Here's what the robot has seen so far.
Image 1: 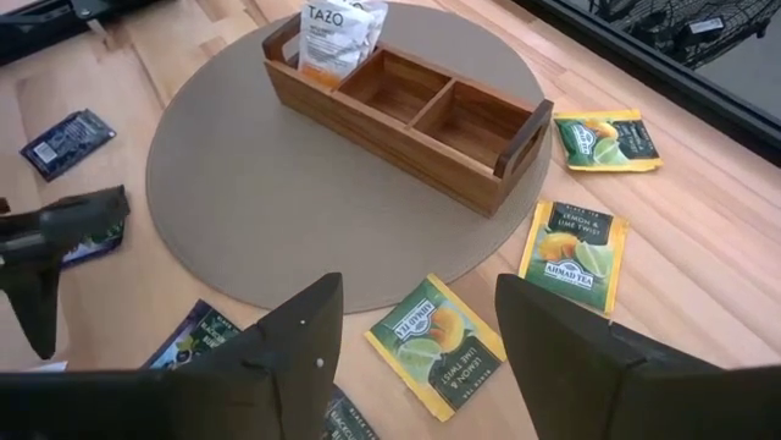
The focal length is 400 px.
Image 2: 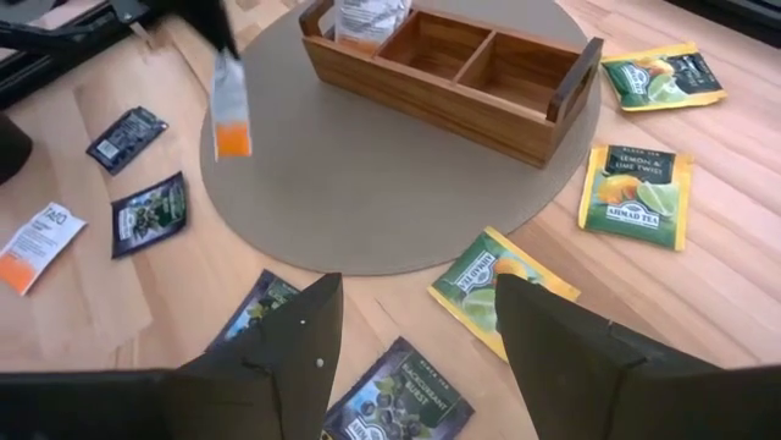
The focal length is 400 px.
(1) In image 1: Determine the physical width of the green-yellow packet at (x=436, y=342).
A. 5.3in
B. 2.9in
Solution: B. 2.9in
